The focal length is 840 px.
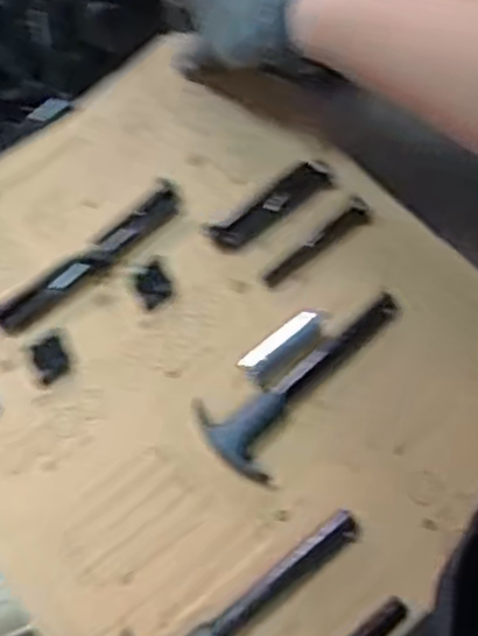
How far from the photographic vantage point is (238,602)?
1.372 ft

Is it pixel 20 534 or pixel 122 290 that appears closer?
pixel 20 534

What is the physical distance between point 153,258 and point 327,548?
7.55 inches

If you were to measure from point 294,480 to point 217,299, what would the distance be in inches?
4.47

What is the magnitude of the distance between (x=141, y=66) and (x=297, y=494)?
0.30 m

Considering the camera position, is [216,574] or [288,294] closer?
[216,574]

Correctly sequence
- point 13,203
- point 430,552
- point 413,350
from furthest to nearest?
point 13,203 → point 413,350 → point 430,552

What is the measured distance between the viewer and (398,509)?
0.43 meters

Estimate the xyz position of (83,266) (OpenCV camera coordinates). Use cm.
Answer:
(-9.0, -3.0, 48.7)

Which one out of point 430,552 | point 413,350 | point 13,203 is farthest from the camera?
point 13,203

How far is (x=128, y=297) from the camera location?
0.49 m

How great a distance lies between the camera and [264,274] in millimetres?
491

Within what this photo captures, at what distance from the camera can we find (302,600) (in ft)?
1.36

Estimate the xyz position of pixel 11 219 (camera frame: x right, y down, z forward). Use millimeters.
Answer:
(-141, -61, 519)

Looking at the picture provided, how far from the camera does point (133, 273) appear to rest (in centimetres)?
49.1

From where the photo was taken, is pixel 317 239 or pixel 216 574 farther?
pixel 317 239

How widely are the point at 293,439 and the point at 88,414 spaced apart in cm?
11.3

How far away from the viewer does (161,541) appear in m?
0.43

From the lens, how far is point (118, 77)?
55.7 cm

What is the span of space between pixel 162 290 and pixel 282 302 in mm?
70

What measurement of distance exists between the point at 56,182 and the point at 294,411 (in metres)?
0.21

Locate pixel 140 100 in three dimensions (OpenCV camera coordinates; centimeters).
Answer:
(-6.4, -14.1, 54.4)

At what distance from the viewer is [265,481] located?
0.44 metres
